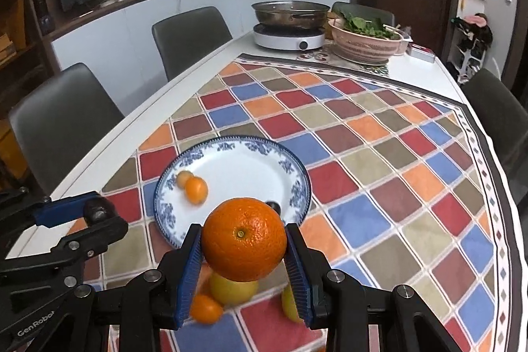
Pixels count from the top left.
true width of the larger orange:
37 millimetres.
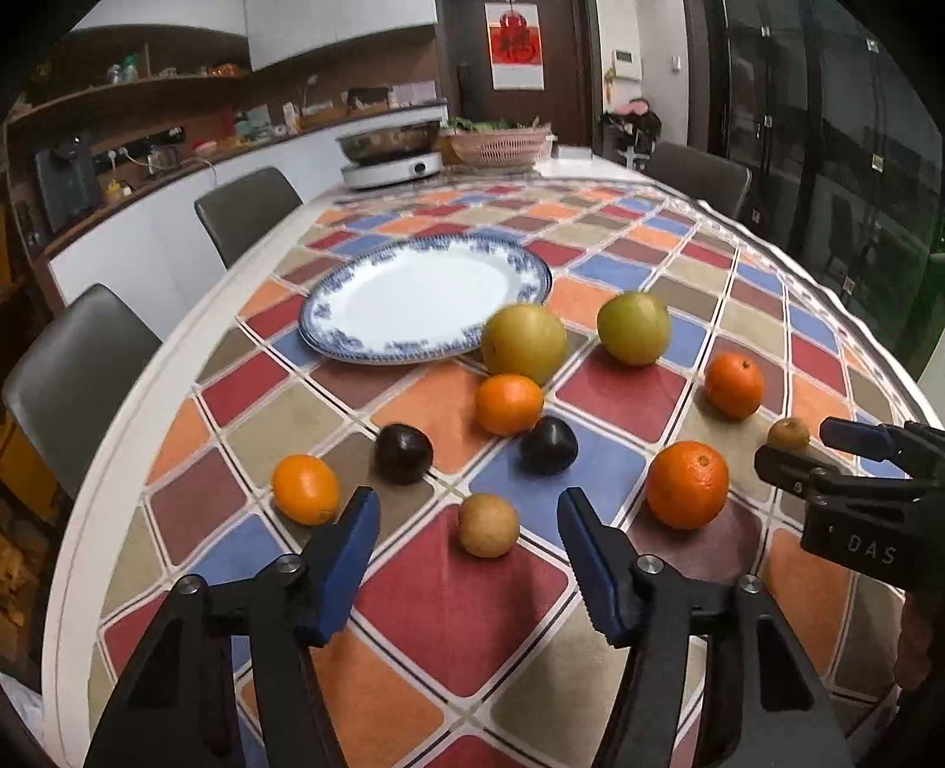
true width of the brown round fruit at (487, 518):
24 millimetres.
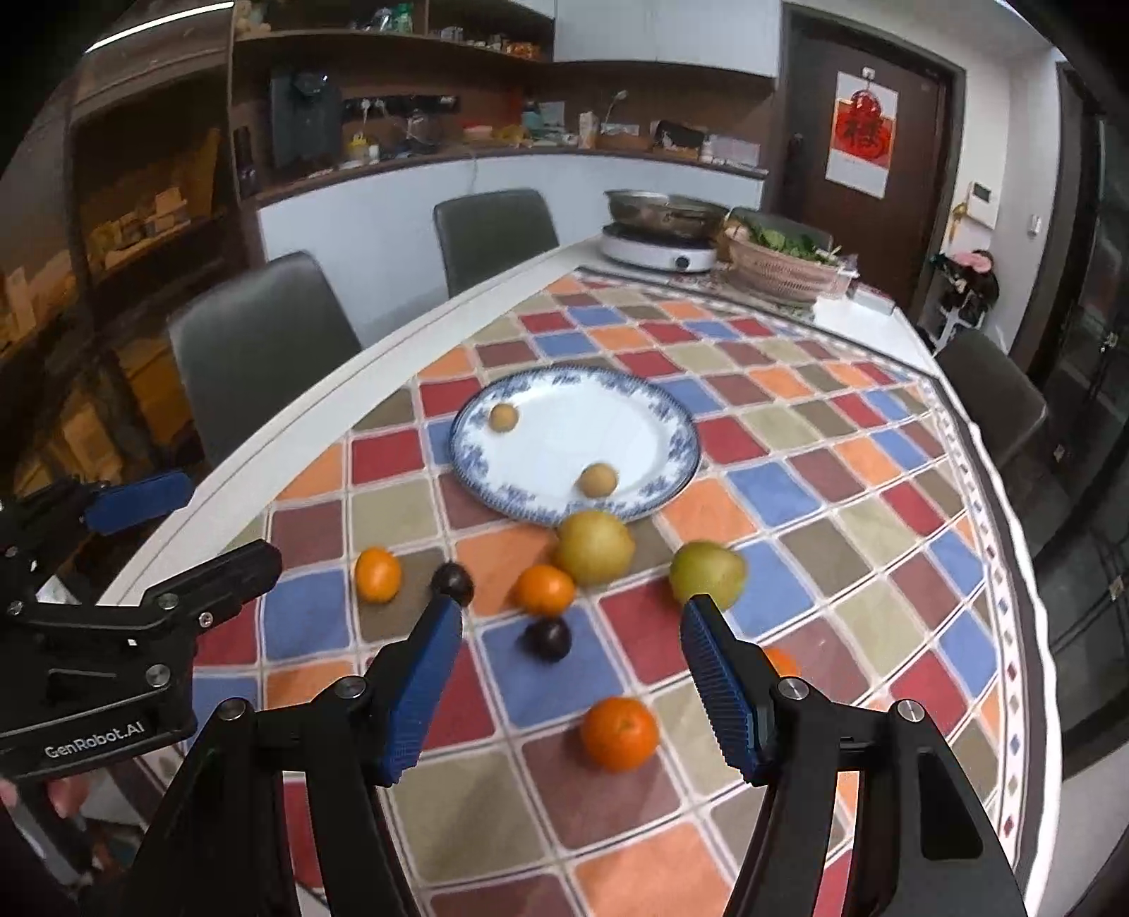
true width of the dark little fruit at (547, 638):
27 millimetres.
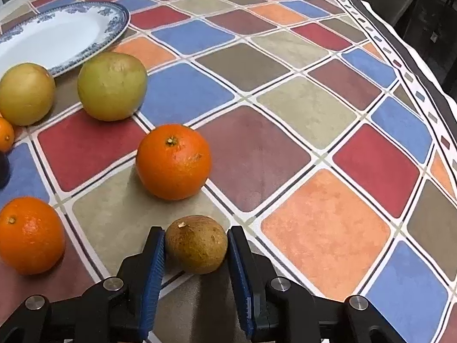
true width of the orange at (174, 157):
39 millimetres.
